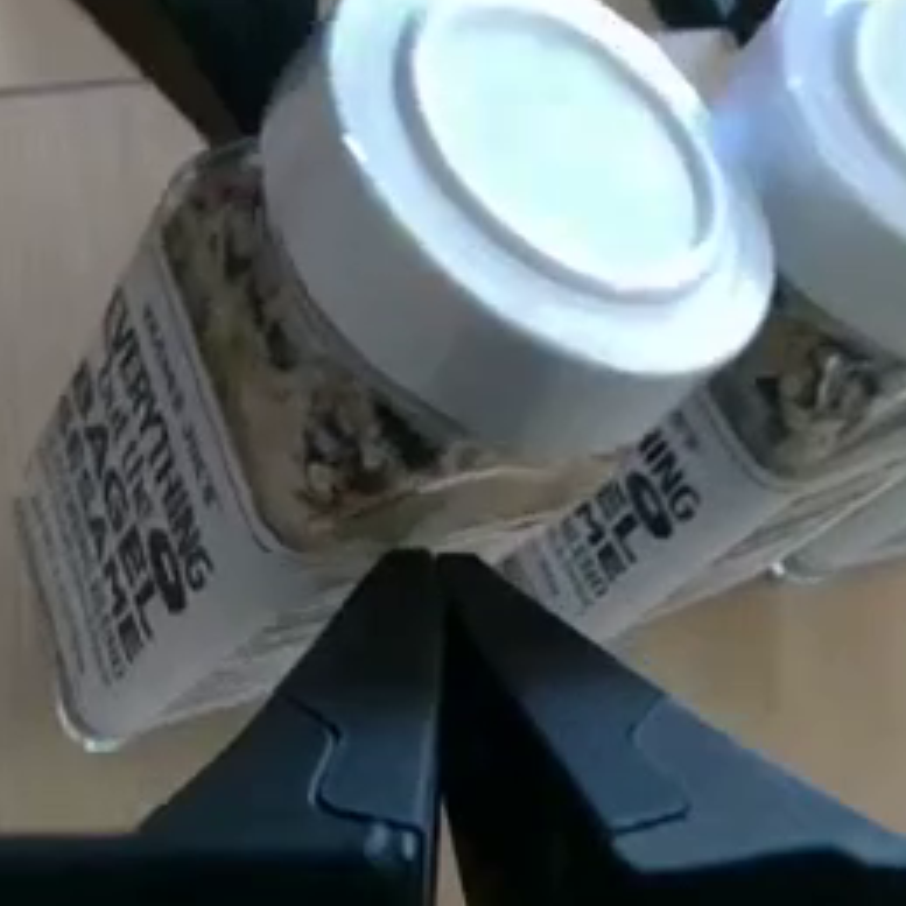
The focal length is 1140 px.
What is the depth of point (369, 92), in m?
0.09
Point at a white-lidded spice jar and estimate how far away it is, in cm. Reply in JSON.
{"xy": [442, 281], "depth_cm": 8.2}
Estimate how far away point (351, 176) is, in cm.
8.4
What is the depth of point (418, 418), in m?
0.09
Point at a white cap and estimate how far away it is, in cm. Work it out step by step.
Pixel: (522, 236)
Edge pixels: (336, 2), (676, 396)
Size in pixels = sqrt((676 - 336)^2 + (396 - 2)^2) = 520 px
Actual size ≈ 4.1 cm
Distance from the camera = focal length * actual size / size in pixels = 1140 * 4.1 / 520 = 9.0 cm
